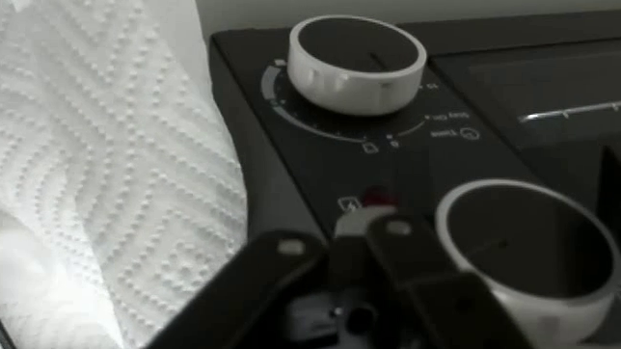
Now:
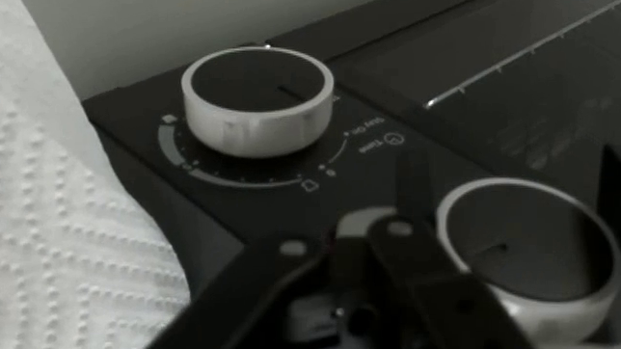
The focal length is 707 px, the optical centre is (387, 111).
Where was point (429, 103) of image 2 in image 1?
[526, 117]
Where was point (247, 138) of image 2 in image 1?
[327, 89]
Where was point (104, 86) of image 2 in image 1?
[243, 25]
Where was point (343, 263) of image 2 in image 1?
on the gripper
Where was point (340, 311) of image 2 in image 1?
on the gripper
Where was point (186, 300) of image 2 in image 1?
[240, 217]
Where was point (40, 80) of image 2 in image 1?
out of view
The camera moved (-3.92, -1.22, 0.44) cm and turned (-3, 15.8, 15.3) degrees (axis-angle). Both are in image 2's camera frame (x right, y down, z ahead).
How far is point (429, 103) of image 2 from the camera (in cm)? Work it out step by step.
Match in image 1: (526, 117)
Lens distortion: small
With the camera's turn undone = (526, 117) rotated by (3, -15.8, -15.3) degrees = (323, 70)
Shift in x = 323 - 429 = -106 px
Pixels from centre = 323 - 387 = -64 px
Depth = (focal length · move right - pixels from centre · move ahead) / shift = (707 · (-3.92) - (-64) · 0.44) / (-106) = (-2771.44 - (-28.16)) / (-106) = -2743.28 / (-106) = 25.9 cm
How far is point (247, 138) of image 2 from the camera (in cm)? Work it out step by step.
Match in image 1: (327, 89)
Lens distortion: small
With the camera's turn undone = (327, 89) rotated by (3, -15.8, -15.3) degrees = (113, 94)
Shift in x = 113 - 247 = -134 px
Pixels from centre = 113 - 387 = -274 px
Depth = (focal length · move right - pixels from centre · move ahead) / shift = (707 · (-3.92) - (-274) · 0.44) / (-134) = (-2771.44 - (-120.56)) / (-134) = -2650.88 / (-134) = 19.8 cm
